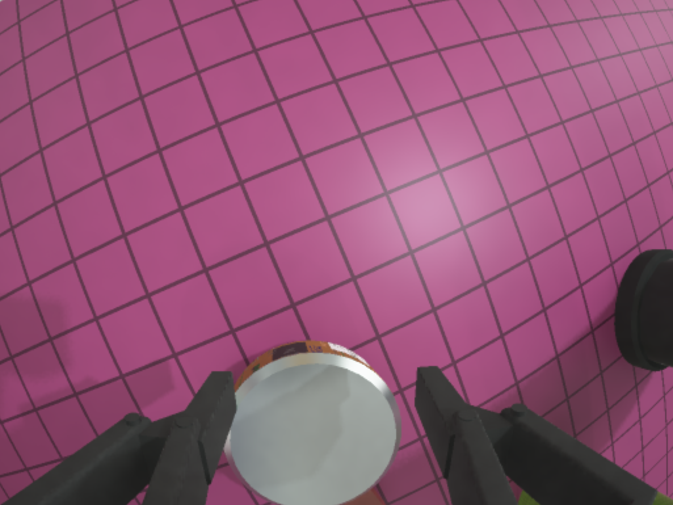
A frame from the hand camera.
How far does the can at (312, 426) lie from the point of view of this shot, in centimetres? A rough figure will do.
17 centimetres

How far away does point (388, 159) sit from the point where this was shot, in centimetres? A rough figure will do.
21 centimetres

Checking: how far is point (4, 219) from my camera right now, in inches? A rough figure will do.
7 inches

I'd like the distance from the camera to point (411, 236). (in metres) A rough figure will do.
0.22 metres

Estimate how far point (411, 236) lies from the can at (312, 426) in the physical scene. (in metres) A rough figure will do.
0.11 metres

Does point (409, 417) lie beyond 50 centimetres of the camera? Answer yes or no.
No

